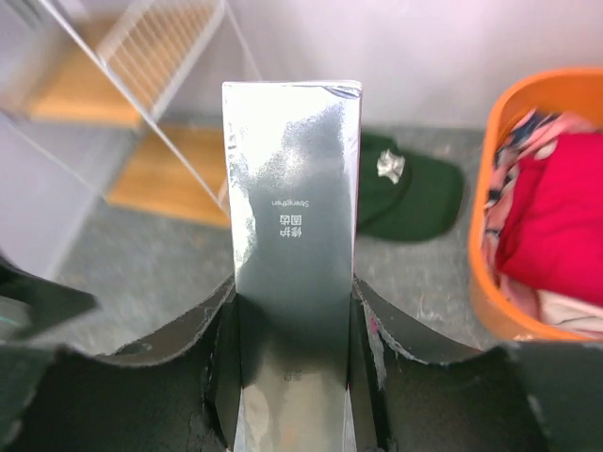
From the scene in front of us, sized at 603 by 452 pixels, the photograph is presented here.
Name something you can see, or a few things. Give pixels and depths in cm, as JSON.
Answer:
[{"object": "long shiny silver cardboard box", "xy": [292, 217], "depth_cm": 10.9}]

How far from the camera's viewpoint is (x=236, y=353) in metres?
0.11

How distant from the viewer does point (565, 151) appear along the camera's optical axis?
374mm

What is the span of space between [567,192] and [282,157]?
369 mm

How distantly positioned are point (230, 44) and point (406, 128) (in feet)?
1.01

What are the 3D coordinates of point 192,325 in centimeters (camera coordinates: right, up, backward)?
(-2.6, -2.4, -8.9)

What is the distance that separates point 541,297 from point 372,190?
22.5cm

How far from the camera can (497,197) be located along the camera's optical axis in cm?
41.8

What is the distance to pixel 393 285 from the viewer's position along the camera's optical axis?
0.49 meters

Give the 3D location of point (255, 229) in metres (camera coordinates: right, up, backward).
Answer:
(-0.013, -0.001, -0.111)

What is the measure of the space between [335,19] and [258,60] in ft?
0.51

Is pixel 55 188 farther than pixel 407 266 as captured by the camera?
Yes

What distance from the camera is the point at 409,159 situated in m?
0.51

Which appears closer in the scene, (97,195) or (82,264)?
(82,264)

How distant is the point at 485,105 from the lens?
523 millimetres

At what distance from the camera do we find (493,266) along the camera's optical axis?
0.39 meters

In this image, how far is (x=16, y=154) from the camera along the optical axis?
2.047ft

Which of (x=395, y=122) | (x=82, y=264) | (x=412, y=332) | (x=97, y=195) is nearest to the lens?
(x=412, y=332)
